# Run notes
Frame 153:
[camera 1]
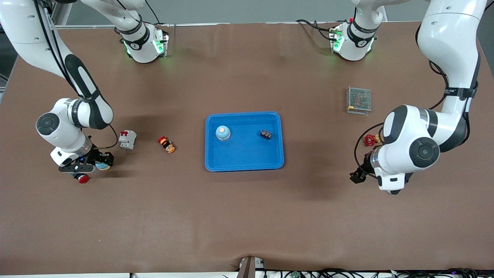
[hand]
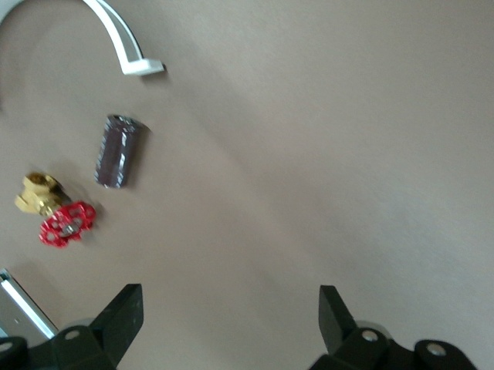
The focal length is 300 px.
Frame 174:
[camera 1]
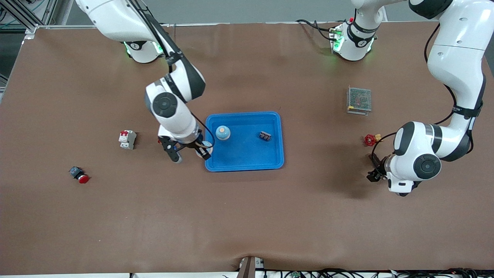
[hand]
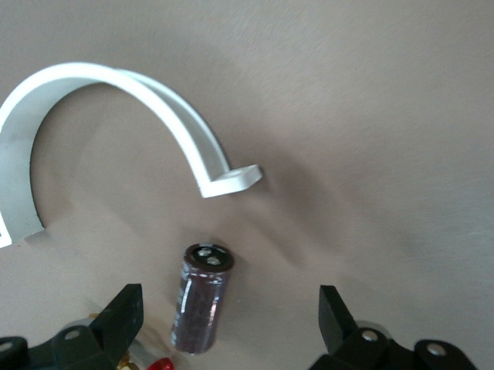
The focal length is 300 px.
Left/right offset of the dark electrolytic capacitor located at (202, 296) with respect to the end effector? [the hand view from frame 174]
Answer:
Left 1.6 centimeters.
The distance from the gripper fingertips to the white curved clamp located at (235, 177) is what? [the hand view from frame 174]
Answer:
Around 6.9 centimeters.
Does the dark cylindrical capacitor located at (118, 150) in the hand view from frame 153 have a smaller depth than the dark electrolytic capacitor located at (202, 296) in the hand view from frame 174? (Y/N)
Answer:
N.
